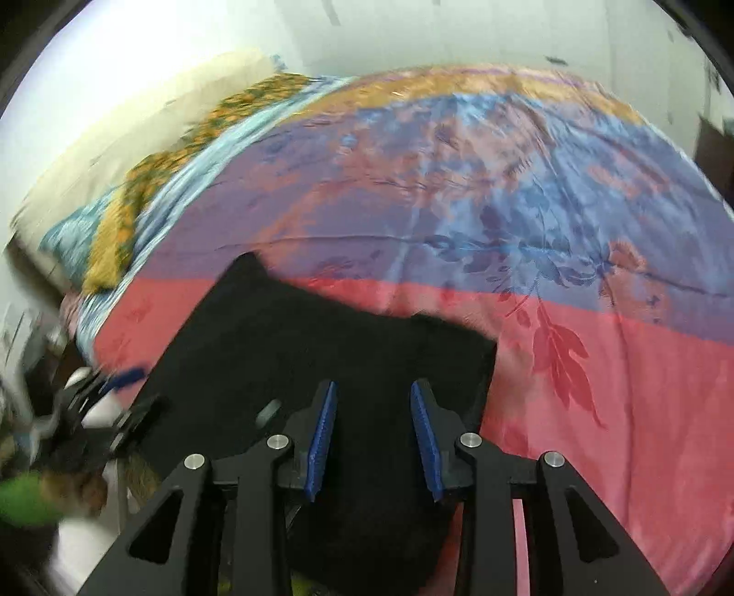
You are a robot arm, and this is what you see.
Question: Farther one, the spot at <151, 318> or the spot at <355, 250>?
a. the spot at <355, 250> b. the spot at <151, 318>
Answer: b.

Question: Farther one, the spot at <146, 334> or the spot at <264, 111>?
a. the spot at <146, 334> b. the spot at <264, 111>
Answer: b.

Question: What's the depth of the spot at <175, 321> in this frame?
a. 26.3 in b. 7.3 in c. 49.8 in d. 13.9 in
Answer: d.

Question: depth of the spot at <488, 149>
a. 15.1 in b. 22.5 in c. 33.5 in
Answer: a.

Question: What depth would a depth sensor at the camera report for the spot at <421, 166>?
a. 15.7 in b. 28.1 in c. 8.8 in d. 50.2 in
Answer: a.

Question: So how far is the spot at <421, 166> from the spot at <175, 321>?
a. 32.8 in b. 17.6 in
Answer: b.

